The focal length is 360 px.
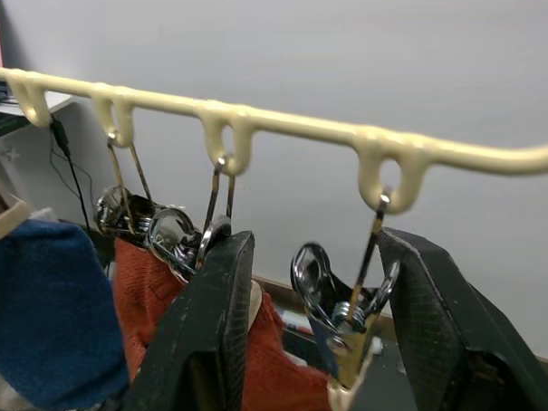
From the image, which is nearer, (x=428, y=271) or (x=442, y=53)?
(x=428, y=271)

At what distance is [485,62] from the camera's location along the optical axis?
1.733 feet

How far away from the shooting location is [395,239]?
0.089 meters

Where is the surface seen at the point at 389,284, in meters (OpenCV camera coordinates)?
(0.029, 0.020, 0.087)

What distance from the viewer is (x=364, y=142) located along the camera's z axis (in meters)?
0.088

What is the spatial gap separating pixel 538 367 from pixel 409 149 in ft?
0.167

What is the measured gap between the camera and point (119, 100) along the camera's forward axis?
0.114 metres

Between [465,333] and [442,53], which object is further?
[442,53]

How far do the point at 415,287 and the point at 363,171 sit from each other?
0.107 feet

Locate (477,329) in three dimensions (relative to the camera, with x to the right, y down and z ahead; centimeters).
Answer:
(3.7, 2.2, 6.2)

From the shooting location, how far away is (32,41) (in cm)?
82.9

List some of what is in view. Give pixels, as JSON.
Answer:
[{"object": "empty clip", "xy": [339, 300]}]

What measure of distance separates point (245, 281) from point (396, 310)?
0.039 meters

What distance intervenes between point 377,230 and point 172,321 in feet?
0.220

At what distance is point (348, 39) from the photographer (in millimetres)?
582

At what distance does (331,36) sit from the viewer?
59.0 cm

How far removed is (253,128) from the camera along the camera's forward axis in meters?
0.101
